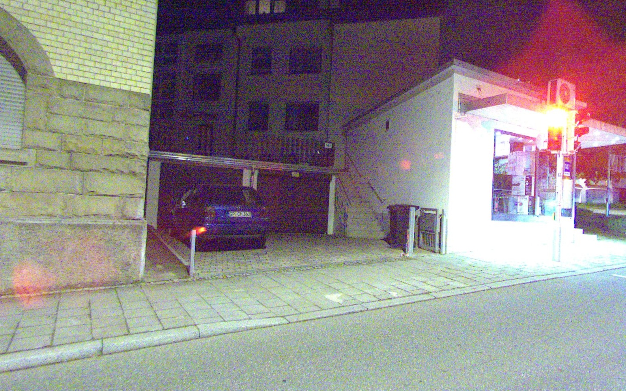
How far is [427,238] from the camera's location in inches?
375

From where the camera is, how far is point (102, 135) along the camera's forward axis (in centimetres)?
544

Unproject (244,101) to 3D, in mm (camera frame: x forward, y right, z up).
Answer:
(19231, -3353, 4494)

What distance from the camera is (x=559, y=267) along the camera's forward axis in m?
7.61

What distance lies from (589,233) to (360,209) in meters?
7.09

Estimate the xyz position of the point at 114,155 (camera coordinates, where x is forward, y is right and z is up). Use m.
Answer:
(5.49, -2.77, 0.55)

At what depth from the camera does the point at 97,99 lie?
5370 millimetres

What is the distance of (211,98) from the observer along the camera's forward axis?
19.3 m

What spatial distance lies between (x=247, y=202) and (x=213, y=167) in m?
4.72

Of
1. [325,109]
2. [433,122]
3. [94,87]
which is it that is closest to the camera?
[94,87]

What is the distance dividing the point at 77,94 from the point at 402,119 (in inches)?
330

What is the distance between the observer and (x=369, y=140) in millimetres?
13740

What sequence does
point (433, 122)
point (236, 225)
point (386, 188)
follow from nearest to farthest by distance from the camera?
1. point (236, 225)
2. point (433, 122)
3. point (386, 188)

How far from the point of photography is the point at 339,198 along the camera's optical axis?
13.5 m

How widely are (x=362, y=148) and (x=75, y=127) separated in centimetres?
1053

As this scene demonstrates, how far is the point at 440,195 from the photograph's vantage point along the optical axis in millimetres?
9097

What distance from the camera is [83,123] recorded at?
5.30 metres

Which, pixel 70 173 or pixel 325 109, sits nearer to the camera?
pixel 70 173

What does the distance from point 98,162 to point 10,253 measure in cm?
146

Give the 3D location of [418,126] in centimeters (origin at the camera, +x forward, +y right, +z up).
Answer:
(1029, 282, 177)

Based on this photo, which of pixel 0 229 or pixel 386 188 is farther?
pixel 386 188

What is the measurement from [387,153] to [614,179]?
158 ft
